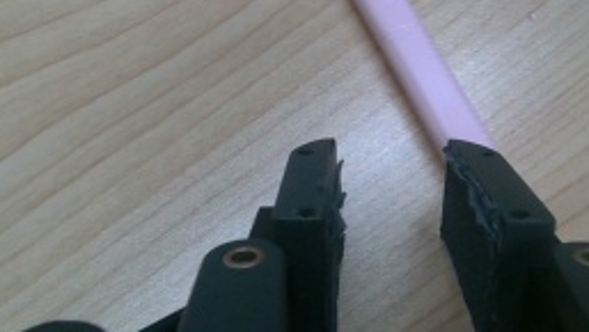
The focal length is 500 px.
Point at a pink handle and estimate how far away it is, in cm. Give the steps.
Pixel: (406, 42)
Edge pixels: (379, 45), (420, 21)
Span in the image = sqrt((420 - 379)^2 + (45 - 21)^2) = 48 px
Physical span: about 1.3 cm
Distance from the camera = focal length * physical span / span in the image = 500 * 1.3 / 48 = 13.5 cm
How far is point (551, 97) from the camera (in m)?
0.132
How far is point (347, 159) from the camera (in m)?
0.120
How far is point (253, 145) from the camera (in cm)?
11.9
